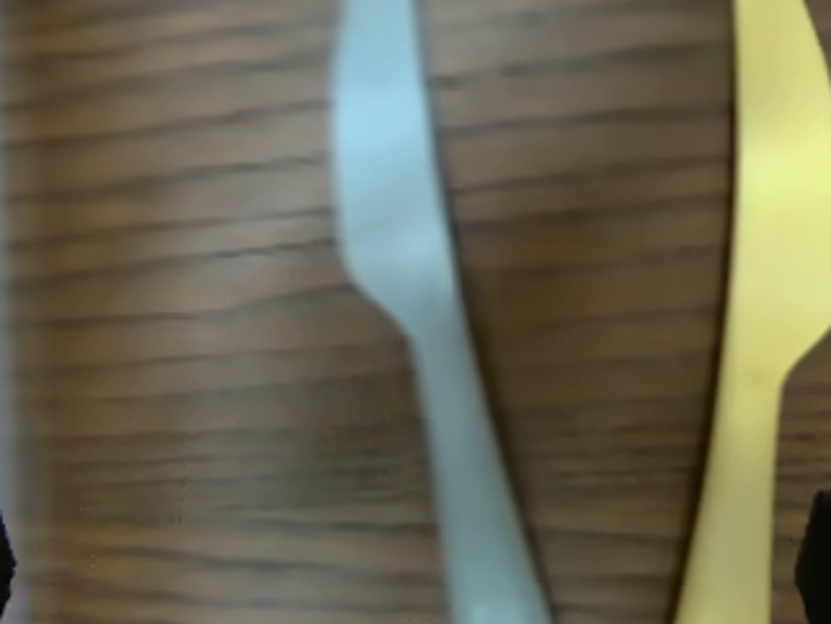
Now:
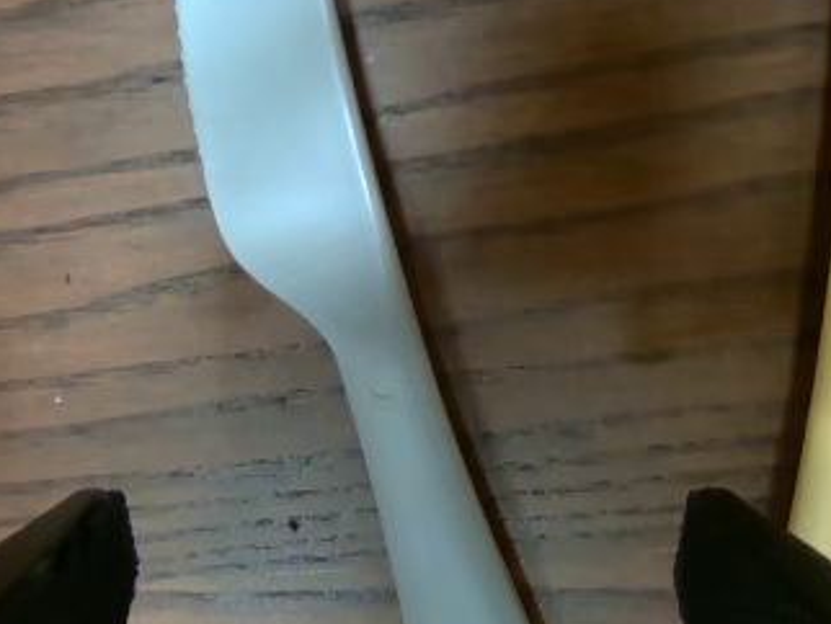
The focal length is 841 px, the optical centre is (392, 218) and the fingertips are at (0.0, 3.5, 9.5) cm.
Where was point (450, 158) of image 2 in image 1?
[494, 222]
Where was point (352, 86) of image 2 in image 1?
[438, 173]
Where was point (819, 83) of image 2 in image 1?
[720, 191]
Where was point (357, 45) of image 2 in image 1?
[442, 149]
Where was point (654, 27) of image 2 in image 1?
[621, 150]
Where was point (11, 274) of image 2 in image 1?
[194, 282]
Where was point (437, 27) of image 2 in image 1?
[490, 141]
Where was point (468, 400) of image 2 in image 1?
[500, 388]
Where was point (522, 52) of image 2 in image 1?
[540, 160]
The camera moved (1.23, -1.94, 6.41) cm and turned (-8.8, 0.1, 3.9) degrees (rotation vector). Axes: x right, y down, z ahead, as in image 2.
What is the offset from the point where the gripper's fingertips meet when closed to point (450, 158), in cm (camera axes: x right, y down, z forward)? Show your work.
Same point in image 1: (494, 222)
Lens distortion: small
Corrected for the turn = (494, 222) rotated by (8.8, -0.1, -3.9) degrees = (489, 85)
Shift in y = 85 - 158 = -73 px
Pixels from centre = 85 - 218 = -133 px
Depth = (focal length * move down - pixels from centre * move ahead) / shift = (841 * (-1.94) - (-133) * 6.41) / (-73) = (-1631.54 - (-852.53)) / (-73) = -779.01 / (-73) = 10.7 cm
Right of the camera = (x - centre x) * depth / focal length = (450 - 392) * 10.7 / 841 = 0.7 cm
Down from the camera = (y - centre y) * depth / focal length = (158 - 218) * 10.7 / 841 = -0.8 cm
From the fingertips = (right, down, depth) - fingertips = (0.7, -0.8, 10.7) - (0.0, 3.5, 9.5) = (0.7, -4.3, 1.2) cm
Between the fingers? no
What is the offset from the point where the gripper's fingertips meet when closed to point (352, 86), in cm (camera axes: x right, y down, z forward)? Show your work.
Same point in image 1: (438, 173)
Lens distortion: small
Corrected for the turn = (438, 173) rotated by (8.8, -0.1, -3.9) degrees = (430, 38)
Shift in x = 430 - 352 = 78 px
Pixels from centre = 430 - 392 = 38 px
Depth = (focal length * move right - pixels from centre * move ahead) / shift = (841 * 1.23 - 38 * 6.41) / 78 = (1034.43 - 243.58) / 78 = 790.85 / 78 = 10.1 cm
Right of the camera = (x - centre x) * depth / focal length = (352 - 392) * 10.1 / 841 = -0.5 cm
Down from the camera = (y - centre y) * depth / focal length = (86 - 218) * 10.1 / 841 = -1.6 cm
From the fingertips = (right, down, depth) - fingertips = (-0.5, -1.6, 10.1) - (0.0, 3.5, 9.5) = (-0.5, -5.1, 0.6) cm
Between the fingers? no
